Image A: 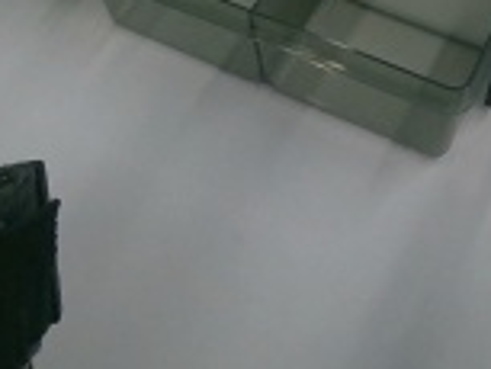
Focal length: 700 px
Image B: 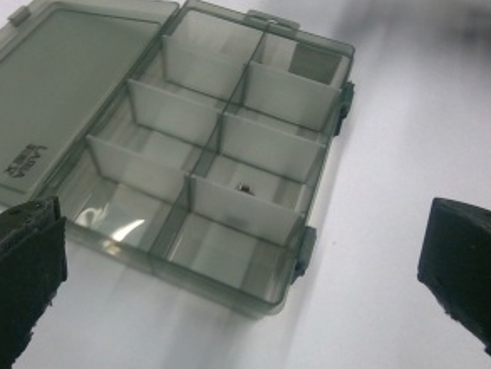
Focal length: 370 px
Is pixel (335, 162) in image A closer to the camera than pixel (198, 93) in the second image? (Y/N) Y
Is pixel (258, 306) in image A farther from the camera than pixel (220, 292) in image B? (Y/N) Y
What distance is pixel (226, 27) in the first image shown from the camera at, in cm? about 20.7 centimeters
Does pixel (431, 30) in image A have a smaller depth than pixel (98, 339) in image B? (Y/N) N
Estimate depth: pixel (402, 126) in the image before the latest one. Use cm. about 20.8 centimeters
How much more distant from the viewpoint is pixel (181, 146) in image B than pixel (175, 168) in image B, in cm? about 5.8 centimeters
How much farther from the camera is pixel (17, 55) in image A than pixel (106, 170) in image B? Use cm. 3.5 centimeters
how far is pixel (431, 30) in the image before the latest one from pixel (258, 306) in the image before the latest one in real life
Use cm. about 11.1 centimeters
